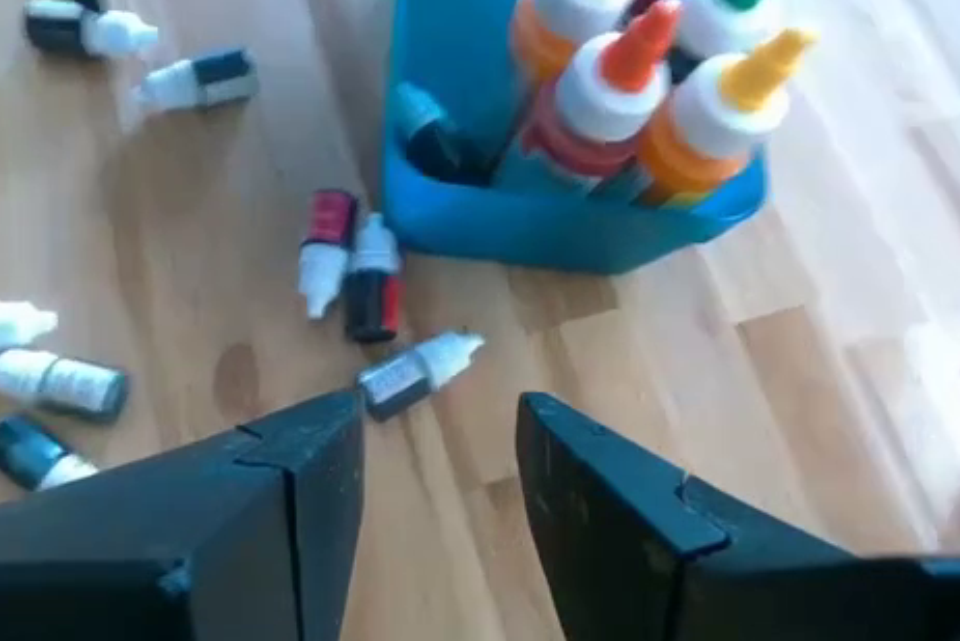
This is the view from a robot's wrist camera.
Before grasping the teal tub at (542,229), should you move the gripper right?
Yes.

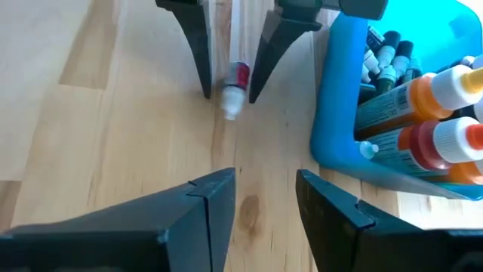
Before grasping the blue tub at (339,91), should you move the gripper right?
Yes.

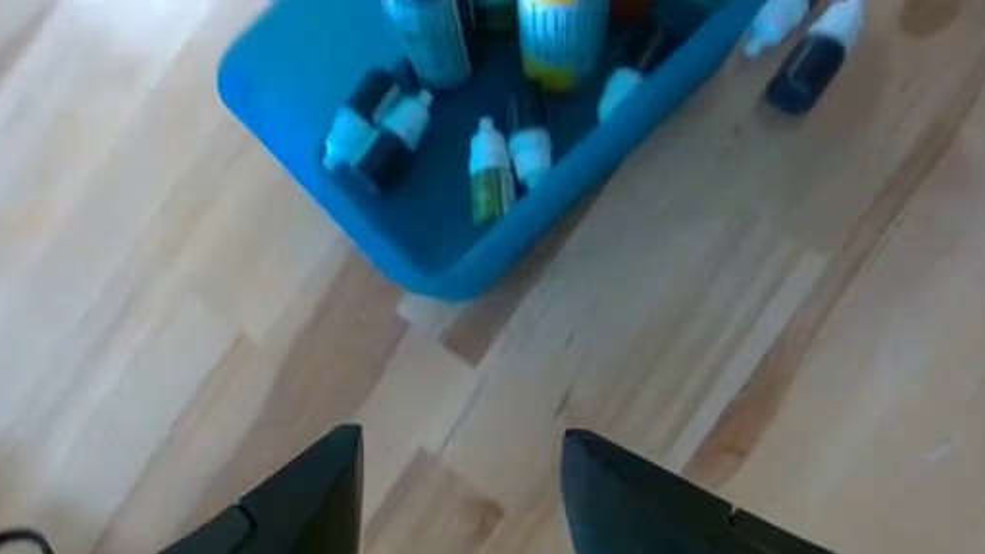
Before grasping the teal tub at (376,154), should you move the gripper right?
No.

